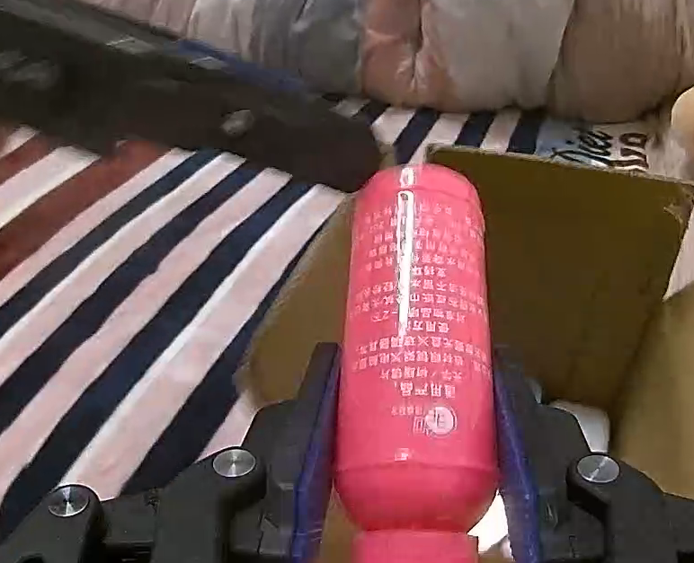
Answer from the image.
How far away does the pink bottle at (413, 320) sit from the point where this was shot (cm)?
Roughly 10.7 cm
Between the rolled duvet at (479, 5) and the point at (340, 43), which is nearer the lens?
The rolled duvet at (479, 5)
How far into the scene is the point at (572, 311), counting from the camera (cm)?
Roughly 28.1 cm
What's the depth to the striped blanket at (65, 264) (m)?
Roughly 0.464 m
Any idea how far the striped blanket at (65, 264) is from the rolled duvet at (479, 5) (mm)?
Roughly 504 mm
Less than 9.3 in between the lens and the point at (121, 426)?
No
